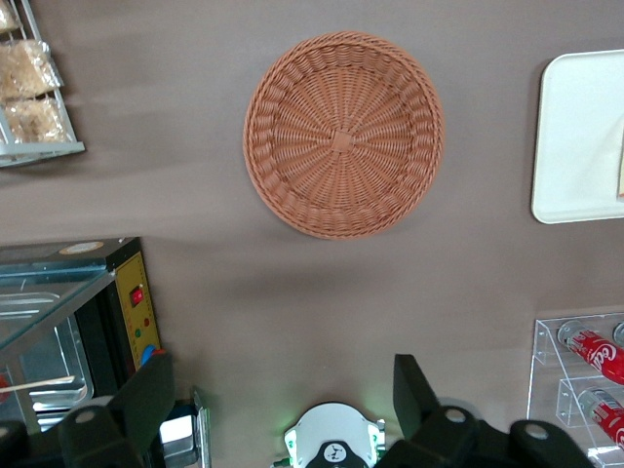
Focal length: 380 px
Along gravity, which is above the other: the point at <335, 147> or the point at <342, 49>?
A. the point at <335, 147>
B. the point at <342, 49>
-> B
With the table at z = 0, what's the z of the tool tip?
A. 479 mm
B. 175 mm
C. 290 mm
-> A
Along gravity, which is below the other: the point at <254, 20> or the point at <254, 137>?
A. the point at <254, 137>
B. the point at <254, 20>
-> B
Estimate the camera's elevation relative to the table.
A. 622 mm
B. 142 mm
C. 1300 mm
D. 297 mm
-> A
